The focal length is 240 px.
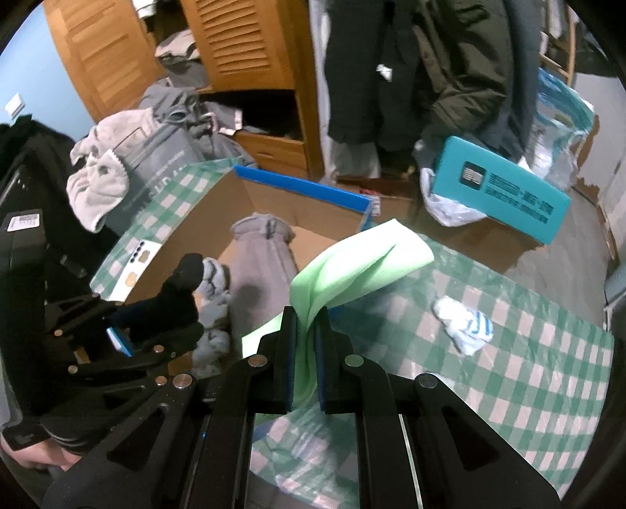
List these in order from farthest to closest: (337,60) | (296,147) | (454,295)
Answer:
1. (296,147)
2. (337,60)
3. (454,295)

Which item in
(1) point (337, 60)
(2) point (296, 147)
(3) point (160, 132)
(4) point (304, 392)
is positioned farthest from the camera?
(2) point (296, 147)

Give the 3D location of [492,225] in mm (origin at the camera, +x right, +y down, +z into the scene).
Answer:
(436, -64, 428)

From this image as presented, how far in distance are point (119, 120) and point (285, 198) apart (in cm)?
69.2

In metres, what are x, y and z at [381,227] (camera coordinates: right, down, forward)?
(0.045, -0.015, 0.134)

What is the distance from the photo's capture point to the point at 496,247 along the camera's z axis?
1.571 feet

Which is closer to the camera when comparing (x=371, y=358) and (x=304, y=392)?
(x=304, y=392)

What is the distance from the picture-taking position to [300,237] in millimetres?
393

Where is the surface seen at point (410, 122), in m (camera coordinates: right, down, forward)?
(0.249, -0.303, 0.460)

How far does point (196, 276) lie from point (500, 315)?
0.397m

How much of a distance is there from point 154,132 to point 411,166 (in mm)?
847

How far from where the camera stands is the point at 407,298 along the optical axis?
297mm

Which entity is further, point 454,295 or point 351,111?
point 351,111

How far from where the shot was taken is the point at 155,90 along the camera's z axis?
2.079ft

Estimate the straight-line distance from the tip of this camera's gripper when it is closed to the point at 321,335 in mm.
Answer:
34

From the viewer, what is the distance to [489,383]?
0.744 ft

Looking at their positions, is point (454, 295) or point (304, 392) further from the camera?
point (454, 295)

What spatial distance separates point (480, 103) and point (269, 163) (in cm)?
82.4

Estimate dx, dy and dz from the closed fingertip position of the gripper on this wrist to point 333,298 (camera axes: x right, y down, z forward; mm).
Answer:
(16, -11, 3)

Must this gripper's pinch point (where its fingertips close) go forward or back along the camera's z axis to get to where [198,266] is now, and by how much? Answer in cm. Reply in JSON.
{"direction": "forward", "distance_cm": 4.2}

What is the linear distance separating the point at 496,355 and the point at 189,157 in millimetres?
812

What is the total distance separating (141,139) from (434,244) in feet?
2.204

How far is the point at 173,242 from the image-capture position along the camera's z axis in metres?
0.302

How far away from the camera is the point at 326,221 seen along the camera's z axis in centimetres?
34.9

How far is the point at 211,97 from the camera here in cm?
85.2

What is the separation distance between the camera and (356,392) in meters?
0.067

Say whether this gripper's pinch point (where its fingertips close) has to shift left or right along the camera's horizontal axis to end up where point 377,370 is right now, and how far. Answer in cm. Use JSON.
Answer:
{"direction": "right", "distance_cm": 2.4}
